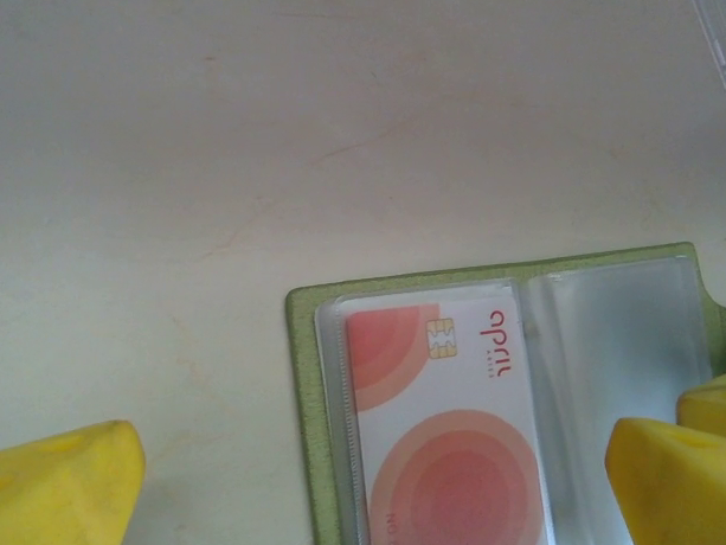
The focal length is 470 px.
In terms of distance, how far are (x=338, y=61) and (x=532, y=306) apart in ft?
0.340

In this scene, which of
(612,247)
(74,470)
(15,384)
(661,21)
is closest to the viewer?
(74,470)

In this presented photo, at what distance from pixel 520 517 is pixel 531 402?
3.4 centimetres

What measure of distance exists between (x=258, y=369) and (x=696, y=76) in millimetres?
216

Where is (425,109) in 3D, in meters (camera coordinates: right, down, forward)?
(0.022, -0.056, 0.159)

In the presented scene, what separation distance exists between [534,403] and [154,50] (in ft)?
0.516

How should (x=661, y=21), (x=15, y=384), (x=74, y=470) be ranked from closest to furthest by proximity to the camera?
(x=74, y=470), (x=15, y=384), (x=661, y=21)

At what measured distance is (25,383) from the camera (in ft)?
0.386

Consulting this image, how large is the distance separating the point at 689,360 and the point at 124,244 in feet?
0.658

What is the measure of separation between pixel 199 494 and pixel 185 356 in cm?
3.7

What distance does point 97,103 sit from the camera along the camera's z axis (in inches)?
5.13

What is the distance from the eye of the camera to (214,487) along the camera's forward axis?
0.127 m

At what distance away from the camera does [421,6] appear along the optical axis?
0.536 ft

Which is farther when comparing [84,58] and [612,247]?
[612,247]

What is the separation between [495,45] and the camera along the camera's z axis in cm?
17.0

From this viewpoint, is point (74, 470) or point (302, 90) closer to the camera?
point (74, 470)

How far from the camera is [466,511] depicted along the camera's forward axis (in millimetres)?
134

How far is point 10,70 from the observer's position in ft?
0.411

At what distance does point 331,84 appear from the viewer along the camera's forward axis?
15.0 centimetres

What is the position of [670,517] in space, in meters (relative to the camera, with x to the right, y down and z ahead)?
(0.050, 0.040, 0.075)

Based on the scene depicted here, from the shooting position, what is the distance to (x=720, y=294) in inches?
7.34

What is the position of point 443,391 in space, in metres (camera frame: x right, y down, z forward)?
(0.024, 0.035, 0.137)
